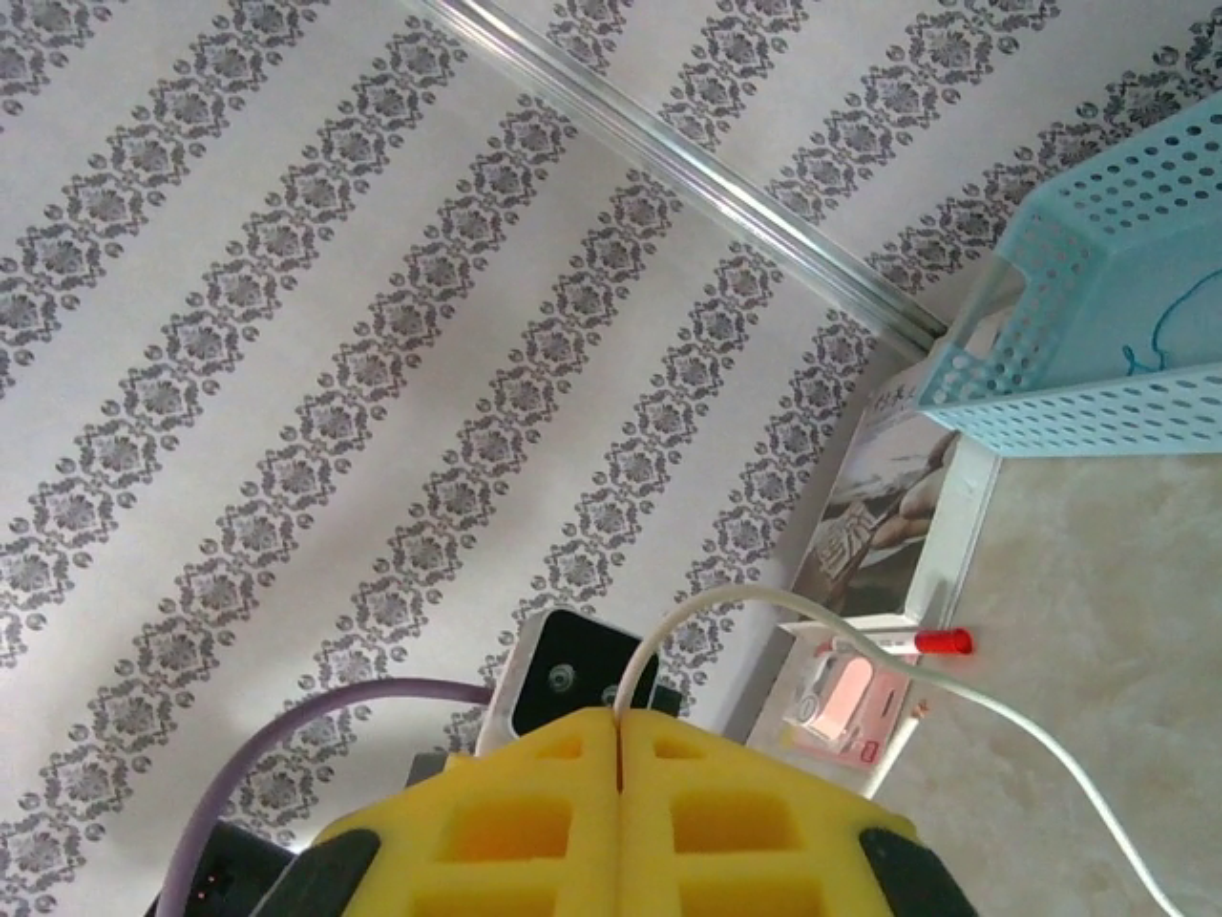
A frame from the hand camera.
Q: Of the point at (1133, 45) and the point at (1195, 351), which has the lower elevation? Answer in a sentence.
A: The point at (1195, 351) is lower.
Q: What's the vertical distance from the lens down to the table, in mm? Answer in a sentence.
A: It's 335 mm up.
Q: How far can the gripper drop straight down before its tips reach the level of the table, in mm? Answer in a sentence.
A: The tips are 301 mm up.
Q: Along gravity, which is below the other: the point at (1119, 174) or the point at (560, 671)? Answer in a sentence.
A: The point at (1119, 174) is lower.
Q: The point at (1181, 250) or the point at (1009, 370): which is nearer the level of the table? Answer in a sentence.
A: The point at (1181, 250) is lower.
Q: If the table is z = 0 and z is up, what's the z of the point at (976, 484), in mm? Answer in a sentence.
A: Its height is 15 mm.
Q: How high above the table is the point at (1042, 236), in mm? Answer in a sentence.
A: Its height is 56 mm.
